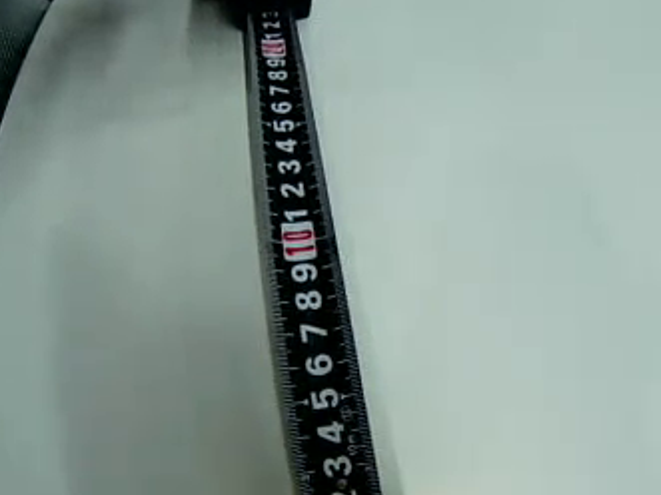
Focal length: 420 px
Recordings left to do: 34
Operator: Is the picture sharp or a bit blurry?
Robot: A bit blurry
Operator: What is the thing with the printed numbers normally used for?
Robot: Measuring lengths
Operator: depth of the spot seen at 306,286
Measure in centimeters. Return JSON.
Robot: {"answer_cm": 12.6}
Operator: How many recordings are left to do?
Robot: There are 34 recordings left to do.
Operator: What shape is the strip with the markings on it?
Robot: Long, thin and straight
